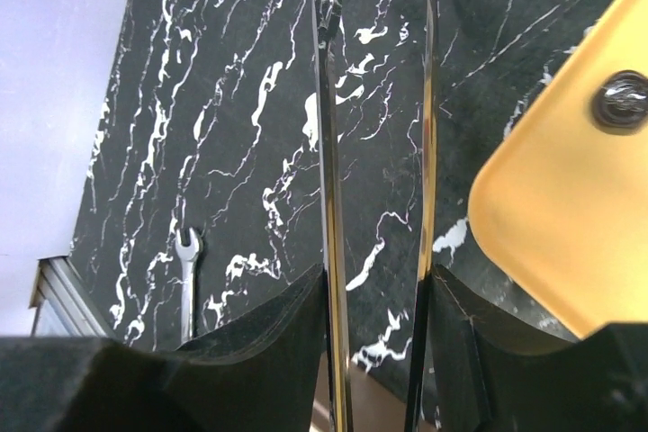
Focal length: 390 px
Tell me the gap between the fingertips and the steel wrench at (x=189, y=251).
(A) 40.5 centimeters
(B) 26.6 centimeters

(B) 26.6 centimeters

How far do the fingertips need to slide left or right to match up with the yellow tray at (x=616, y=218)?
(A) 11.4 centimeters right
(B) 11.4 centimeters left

(A) 11.4 centimeters right

